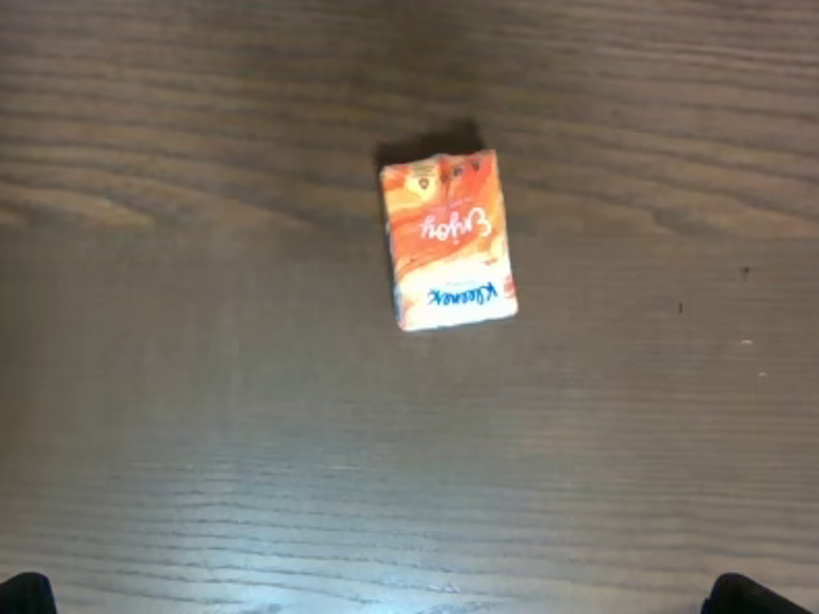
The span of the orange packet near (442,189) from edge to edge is 5.0 centimetres.
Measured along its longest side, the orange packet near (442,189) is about 7.5 centimetres.
